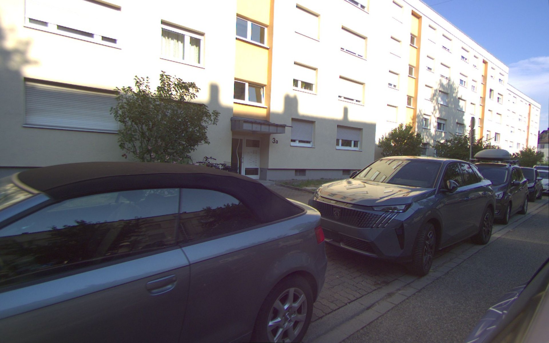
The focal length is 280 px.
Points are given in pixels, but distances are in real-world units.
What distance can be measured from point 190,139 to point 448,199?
732 centimetres

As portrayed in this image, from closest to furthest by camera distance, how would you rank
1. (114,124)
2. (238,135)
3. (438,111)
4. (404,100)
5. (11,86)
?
(11,86), (114,124), (238,135), (404,100), (438,111)

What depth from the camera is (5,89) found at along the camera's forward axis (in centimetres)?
801

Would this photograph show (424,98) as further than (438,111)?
No

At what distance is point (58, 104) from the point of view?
8.92 meters

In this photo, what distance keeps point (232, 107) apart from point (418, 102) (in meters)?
21.7

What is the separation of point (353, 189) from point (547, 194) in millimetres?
19144

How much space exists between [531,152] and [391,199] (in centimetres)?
6423

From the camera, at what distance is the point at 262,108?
1364 cm

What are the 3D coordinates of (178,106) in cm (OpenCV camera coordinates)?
(-320, -207, 988)

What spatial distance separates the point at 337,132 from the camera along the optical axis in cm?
1669

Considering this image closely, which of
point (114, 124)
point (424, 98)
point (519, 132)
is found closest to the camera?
point (114, 124)

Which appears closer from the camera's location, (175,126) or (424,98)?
(175,126)

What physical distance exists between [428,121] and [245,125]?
25.2 meters

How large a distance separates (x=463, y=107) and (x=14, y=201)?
40.6 meters

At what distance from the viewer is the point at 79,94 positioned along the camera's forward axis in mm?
9234

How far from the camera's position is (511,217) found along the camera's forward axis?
796cm

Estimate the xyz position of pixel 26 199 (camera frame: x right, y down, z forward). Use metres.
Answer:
(-1.12, 0.14, 1.30)

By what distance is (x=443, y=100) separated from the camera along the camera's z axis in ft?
98.9

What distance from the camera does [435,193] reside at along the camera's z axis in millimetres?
4195

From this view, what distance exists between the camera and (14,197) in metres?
1.34

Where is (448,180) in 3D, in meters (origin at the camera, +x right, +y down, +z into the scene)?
(2.77, 0.19, 4.42)

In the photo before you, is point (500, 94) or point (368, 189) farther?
point (500, 94)
